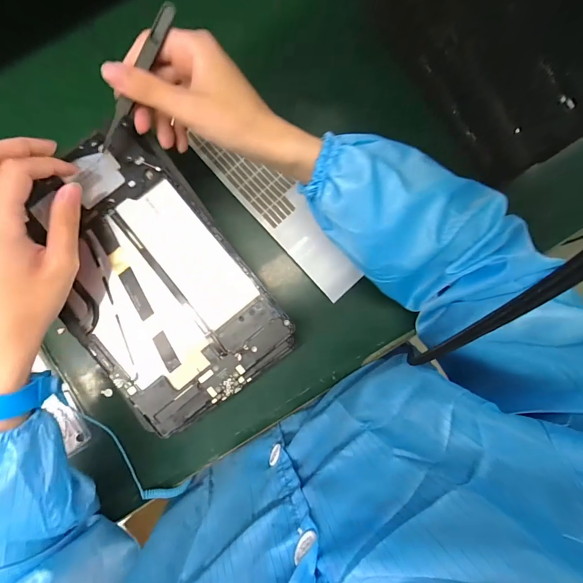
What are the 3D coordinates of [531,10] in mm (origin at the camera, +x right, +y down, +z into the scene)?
(228, -268, 322)

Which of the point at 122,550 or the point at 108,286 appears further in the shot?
the point at 122,550

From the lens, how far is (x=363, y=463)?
9.31 inches

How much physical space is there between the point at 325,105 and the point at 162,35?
0.25 meters

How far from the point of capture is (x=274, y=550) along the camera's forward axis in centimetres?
22.1

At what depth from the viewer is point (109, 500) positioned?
39.0 cm

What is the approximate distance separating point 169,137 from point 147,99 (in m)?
0.04

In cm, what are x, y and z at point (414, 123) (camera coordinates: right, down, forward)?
(15.6, -21.2, 42.8)

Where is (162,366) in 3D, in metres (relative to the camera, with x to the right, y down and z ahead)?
(-0.112, 0.066, 0.296)

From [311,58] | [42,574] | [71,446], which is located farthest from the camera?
[311,58]

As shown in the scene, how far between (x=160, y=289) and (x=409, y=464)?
23.4 centimetres

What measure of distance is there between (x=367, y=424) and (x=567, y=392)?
0.435 feet

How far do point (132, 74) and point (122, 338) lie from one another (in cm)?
20.4

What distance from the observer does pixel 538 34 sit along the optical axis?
1.050 ft

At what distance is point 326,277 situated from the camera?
1.268 ft

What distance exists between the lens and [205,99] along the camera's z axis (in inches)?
9.64

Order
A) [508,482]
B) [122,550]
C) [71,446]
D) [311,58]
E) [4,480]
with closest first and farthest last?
[508,482] < [4,480] < [122,550] < [71,446] < [311,58]

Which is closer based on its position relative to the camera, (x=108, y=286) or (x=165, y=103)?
(x=165, y=103)

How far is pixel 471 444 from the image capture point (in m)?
0.22

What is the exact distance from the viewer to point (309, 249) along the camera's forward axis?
0.38m

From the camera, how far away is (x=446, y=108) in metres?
0.40

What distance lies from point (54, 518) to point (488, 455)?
31.9cm
